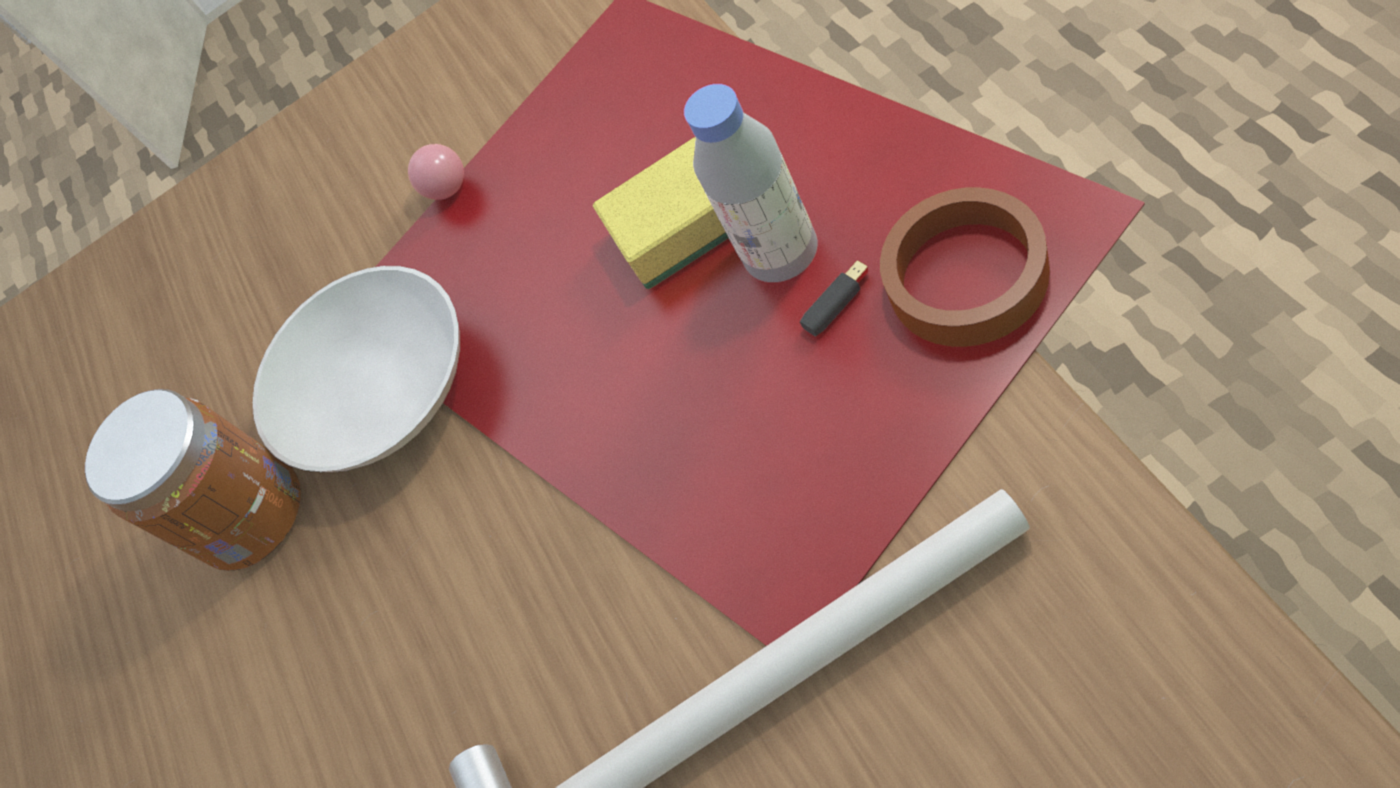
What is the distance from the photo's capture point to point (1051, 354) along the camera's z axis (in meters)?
1.494

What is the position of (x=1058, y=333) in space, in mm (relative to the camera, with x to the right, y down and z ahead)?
(434, -73, 1504)

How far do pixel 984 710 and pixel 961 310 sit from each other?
221 millimetres

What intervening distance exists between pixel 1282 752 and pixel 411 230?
655 mm

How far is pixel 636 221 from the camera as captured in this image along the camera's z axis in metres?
0.797

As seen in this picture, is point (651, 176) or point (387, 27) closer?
point (651, 176)

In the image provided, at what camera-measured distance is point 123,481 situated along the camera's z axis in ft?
2.408

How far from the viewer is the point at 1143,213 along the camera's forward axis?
154.3 cm

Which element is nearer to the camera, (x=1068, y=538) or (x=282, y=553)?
(x=1068, y=538)

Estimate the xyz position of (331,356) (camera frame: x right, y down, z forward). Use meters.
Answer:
(-0.258, -0.026, 0.868)

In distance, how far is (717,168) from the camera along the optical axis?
2.283 ft

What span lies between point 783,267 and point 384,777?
383 millimetres

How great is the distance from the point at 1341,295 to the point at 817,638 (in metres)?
1.047

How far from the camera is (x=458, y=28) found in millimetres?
1009

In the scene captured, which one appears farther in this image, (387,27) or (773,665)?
(387,27)

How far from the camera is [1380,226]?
1.433 meters

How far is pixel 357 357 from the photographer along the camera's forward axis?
0.865 meters
